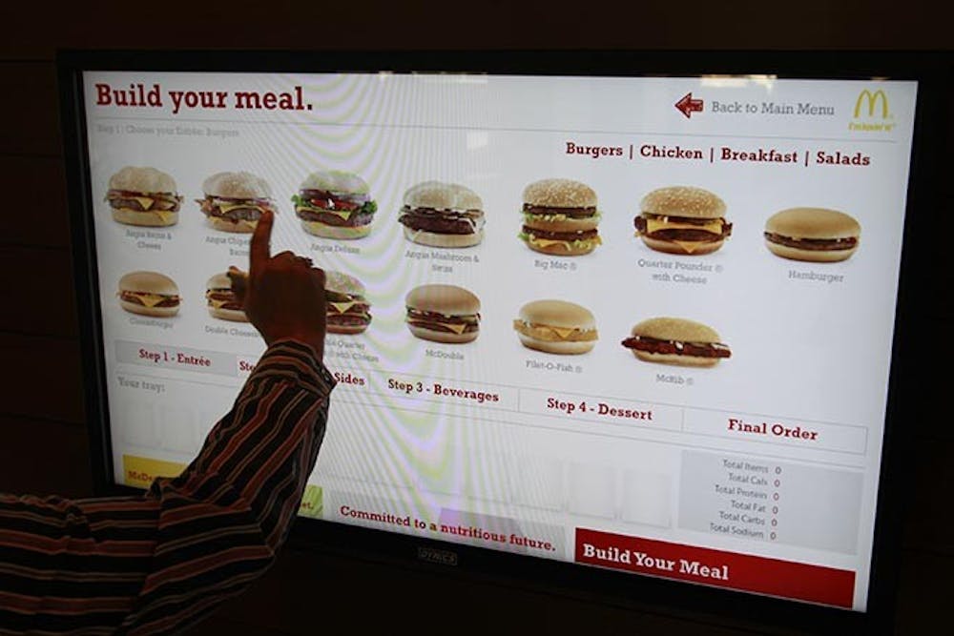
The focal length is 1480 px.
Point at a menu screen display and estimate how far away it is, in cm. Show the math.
Position in the image: (529, 300)
Endpoints: (94, 226), (884, 369)
Apparent span = sqrt((884 - 94)**2 + (369 - 226)**2) = 803 px
Physical span ~ 87.0 cm
Distance = focal length * physical span / apparent span = 1480 * 87.0 / 803 = 160.3 cm
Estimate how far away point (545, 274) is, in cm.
158.8
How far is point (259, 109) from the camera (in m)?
1.684
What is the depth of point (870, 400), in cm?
149.5
